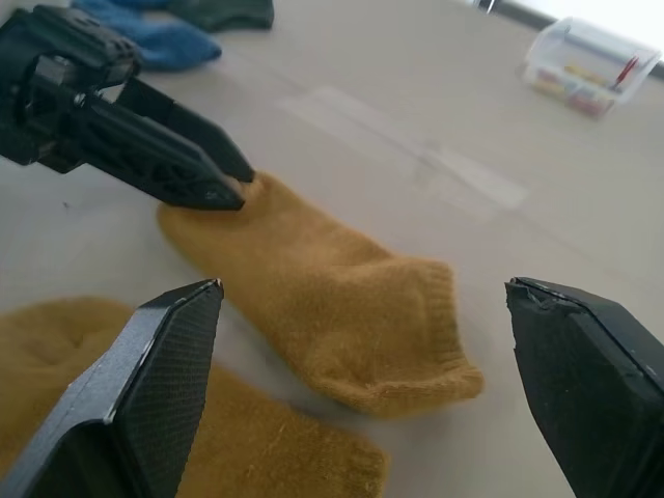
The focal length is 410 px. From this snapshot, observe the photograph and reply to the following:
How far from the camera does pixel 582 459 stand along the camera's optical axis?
6.9 centimetres

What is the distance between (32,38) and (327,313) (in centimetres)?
15.3

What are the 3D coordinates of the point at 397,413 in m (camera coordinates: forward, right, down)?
(0.159, 0.028, 0.064)

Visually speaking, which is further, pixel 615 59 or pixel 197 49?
pixel 615 59

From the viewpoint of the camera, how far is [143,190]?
18.0 centimetres

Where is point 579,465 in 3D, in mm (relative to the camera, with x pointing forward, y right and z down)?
(70, 44, 37)

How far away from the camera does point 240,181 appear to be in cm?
22.7

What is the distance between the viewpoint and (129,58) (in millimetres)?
175

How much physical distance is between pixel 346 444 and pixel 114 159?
5.69 inches

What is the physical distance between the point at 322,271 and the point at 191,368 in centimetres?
11.7

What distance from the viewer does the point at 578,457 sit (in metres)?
0.070

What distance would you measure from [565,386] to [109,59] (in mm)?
183

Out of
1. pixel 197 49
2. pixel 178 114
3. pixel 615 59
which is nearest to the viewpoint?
pixel 178 114

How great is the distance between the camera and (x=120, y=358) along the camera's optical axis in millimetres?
66

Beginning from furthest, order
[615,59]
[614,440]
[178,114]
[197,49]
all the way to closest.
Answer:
1. [615,59]
2. [197,49]
3. [178,114]
4. [614,440]

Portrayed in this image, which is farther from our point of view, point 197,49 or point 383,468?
point 197,49

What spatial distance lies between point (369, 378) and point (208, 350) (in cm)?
9.4

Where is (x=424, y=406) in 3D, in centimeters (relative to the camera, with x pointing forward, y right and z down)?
(15.7, 3.8, 6.1)

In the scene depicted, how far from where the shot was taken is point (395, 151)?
307 mm

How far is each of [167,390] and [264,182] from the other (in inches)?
6.85

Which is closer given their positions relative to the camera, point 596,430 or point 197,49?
point 596,430

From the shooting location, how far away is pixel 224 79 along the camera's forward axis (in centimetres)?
33.2

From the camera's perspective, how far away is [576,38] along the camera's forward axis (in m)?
0.448
